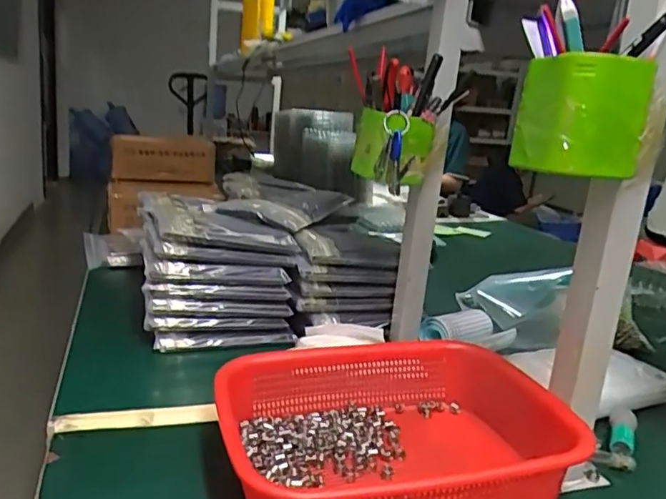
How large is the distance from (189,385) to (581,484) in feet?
1.550

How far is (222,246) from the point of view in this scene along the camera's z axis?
2.424ft

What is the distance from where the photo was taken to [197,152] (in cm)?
152.3

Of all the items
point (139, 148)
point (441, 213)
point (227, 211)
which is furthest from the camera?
point (441, 213)

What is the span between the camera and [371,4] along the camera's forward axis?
978 mm

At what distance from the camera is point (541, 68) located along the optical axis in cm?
42.2

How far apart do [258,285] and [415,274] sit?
21.6 centimetres

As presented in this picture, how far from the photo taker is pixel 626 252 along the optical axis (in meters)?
0.467

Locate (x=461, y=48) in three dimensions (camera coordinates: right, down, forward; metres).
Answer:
(0.154, -0.244, 0.692)

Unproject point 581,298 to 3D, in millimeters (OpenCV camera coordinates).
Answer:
(206, 41, 483)

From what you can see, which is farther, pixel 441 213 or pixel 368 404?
pixel 441 213

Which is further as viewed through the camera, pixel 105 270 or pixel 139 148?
pixel 139 148

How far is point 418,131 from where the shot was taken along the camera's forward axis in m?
0.680

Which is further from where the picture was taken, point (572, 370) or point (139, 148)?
point (139, 148)

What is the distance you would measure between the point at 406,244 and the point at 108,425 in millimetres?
437

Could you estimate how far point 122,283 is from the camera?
1.085 metres

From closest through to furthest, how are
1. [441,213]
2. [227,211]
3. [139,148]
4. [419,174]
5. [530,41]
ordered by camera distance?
[530,41] < [419,174] < [227,211] < [139,148] < [441,213]

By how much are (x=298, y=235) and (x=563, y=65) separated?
0.459 meters

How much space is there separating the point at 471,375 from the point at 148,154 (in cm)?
118.2

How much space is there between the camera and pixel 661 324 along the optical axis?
3.508 ft

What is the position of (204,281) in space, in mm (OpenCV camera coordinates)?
(-170, 42, 728)

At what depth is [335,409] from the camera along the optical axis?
1.859 feet

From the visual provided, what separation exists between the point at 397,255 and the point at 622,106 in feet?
1.384
